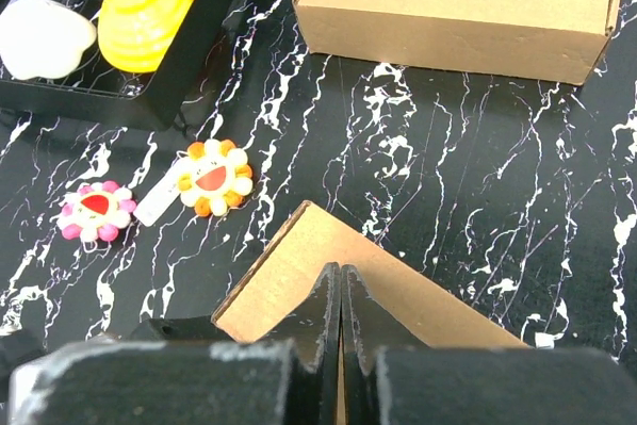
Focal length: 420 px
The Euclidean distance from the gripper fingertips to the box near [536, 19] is 28.7 centimeters.
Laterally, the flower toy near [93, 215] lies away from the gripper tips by 22.7 centimeters to the left.
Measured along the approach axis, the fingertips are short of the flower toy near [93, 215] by 16.7 centimeters.
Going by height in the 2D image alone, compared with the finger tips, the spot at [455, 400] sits lower.
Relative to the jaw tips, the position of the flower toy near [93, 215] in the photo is higher.
